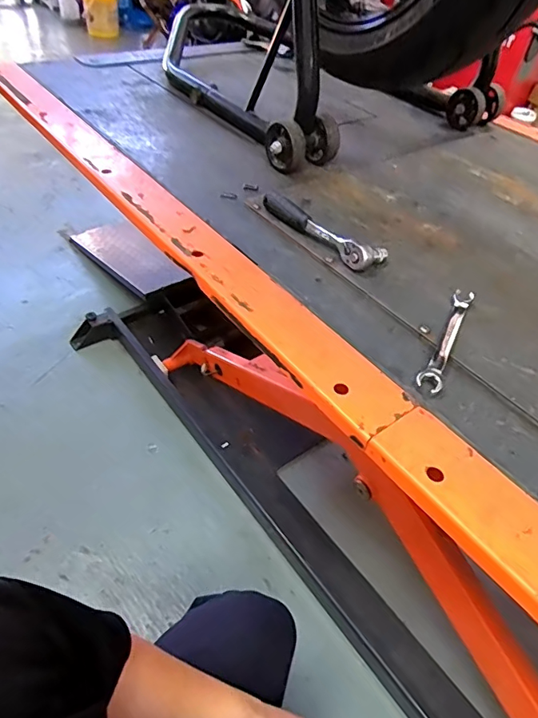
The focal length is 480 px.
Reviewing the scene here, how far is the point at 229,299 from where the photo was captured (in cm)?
52.5

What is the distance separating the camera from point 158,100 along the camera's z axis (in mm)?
958

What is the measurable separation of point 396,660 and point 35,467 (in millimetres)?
977

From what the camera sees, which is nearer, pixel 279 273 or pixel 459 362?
pixel 459 362

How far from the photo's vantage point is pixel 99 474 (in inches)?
50.22

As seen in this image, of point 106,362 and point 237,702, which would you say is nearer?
point 237,702

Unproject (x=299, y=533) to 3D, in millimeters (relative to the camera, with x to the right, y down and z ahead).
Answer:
(74, 427, 1191)

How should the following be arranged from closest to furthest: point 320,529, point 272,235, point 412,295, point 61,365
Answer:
1. point 412,295
2. point 272,235
3. point 320,529
4. point 61,365

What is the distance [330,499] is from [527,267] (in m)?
0.720

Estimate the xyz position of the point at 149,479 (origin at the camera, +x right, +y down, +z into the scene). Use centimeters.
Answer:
(-31.1, 31.3, 125.7)

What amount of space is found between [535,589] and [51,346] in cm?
144.0

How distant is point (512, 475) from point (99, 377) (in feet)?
4.052

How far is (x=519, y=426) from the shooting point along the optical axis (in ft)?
1.450

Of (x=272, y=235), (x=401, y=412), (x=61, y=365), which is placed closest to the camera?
(x=401, y=412)

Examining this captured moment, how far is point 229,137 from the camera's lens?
0.862 m

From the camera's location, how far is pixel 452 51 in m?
0.687

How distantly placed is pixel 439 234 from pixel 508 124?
0.576 m

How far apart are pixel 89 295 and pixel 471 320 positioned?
4.775 feet

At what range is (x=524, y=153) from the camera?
3.015 feet

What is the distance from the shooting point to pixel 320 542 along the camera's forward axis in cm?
117.2

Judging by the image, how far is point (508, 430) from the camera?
437 millimetres

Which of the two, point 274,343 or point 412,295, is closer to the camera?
point 274,343

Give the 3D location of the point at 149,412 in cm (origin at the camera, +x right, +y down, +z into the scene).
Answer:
(-34.1, 15.3, 138.5)
